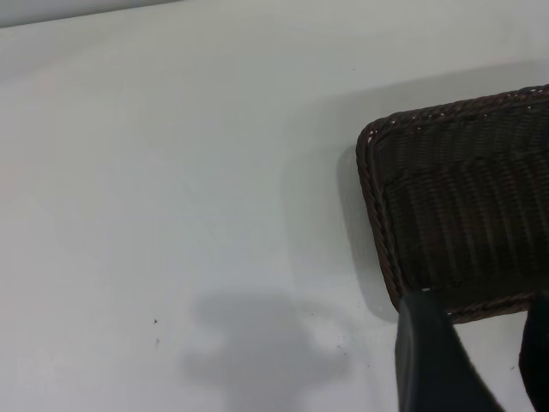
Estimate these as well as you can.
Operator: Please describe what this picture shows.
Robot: The picture shows part of an empty, dark woven basket on a pale surface, with the dark fingers of a gripper at the lower right.
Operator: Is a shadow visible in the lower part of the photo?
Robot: Yes, it is.
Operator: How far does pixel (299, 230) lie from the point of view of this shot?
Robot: Its depth is about 58.4 centimeters.
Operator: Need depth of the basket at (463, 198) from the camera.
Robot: Depth: 55.9 centimeters.
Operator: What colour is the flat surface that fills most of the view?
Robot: The flat surface is white.
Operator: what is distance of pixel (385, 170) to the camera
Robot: Somewhere near 54.6 centimeters.
